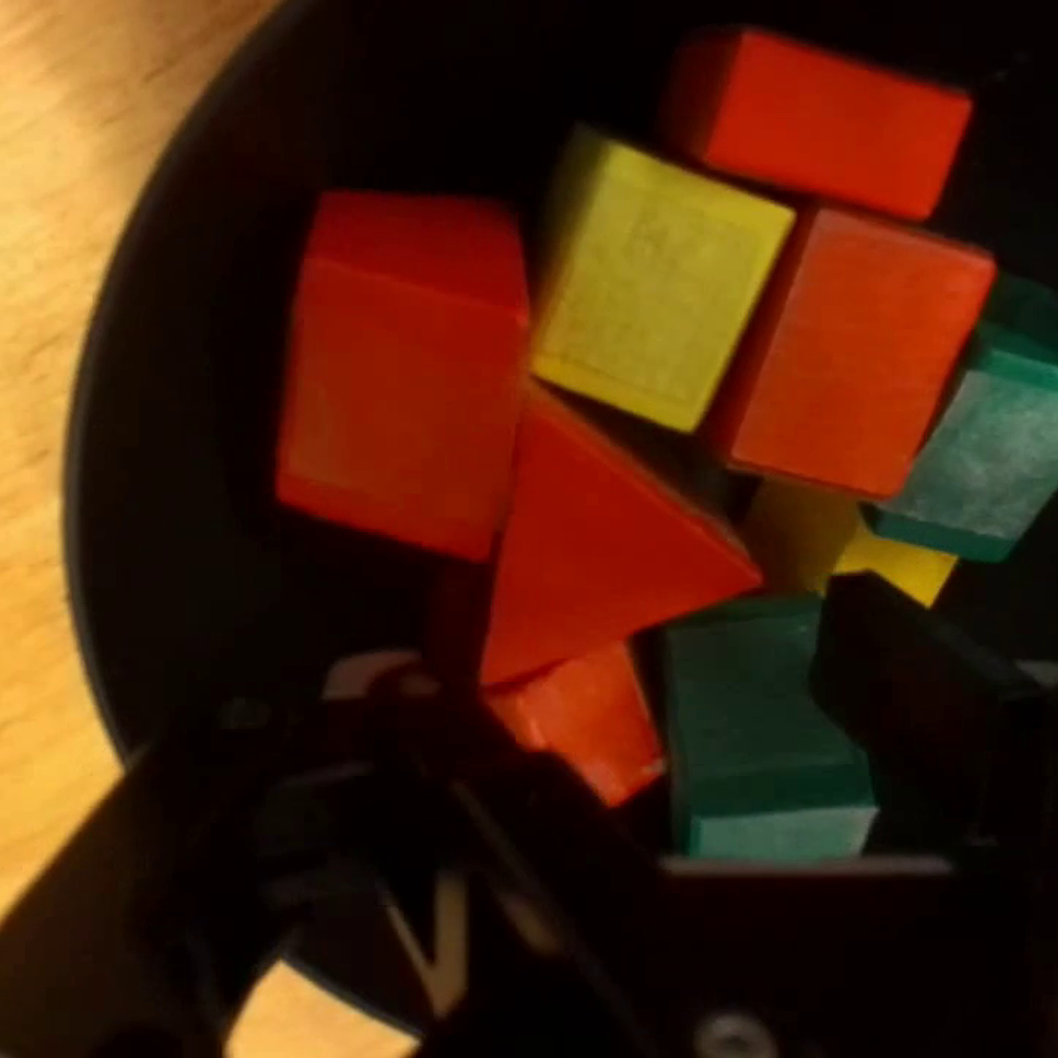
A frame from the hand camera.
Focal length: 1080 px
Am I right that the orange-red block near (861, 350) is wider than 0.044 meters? no
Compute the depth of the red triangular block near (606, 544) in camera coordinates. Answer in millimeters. approximately 151 millimeters
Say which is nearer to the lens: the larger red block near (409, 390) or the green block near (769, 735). the larger red block
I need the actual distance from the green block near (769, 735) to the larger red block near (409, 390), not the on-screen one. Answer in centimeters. approximately 7.7 centimeters
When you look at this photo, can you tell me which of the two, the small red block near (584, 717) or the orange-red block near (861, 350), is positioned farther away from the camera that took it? the small red block
